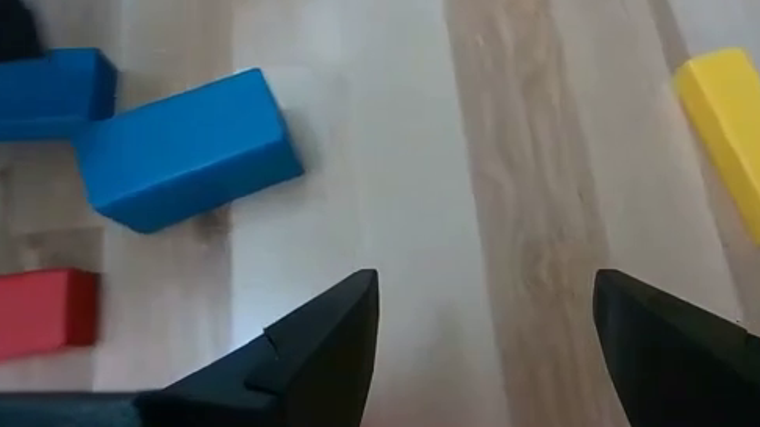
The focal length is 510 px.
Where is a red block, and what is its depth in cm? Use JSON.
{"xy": [14, 315], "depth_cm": 15.0}
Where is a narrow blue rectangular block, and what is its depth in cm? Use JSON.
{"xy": [32, 99], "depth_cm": 17.2}
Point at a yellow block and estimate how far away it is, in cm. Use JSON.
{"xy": [734, 110], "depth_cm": 18.8}
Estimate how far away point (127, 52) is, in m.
0.195
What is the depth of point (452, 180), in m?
0.189
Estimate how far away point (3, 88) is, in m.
0.172
